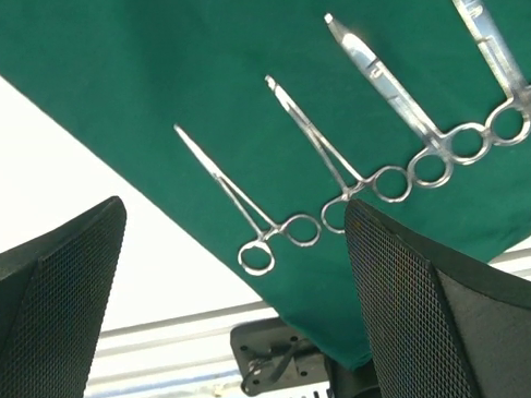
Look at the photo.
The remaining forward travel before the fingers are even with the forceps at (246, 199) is 0.079 m.
